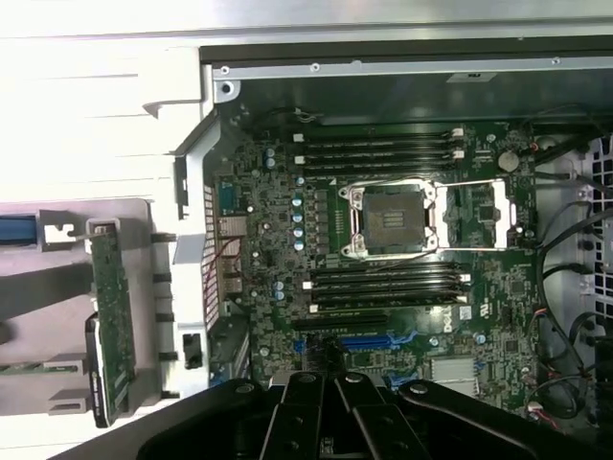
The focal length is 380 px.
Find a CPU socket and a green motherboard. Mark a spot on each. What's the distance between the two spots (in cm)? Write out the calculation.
CPU socket: at (397, 216), depth ~ 35.9 cm
Green motherboard: at (443, 315), depth ~ 36.7 cm
Gap across the image ~ 10.8 cm
Depth gap = 36.7 - 35.9 = 0.8 cm
Total distance = sqrt(gap across the image**2 + depth gap**2) = sqrt(10.8**2 + 0.8**2) = 10.8 cm
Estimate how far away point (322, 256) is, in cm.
36.1
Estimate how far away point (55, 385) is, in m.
0.370
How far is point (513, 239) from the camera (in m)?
0.362
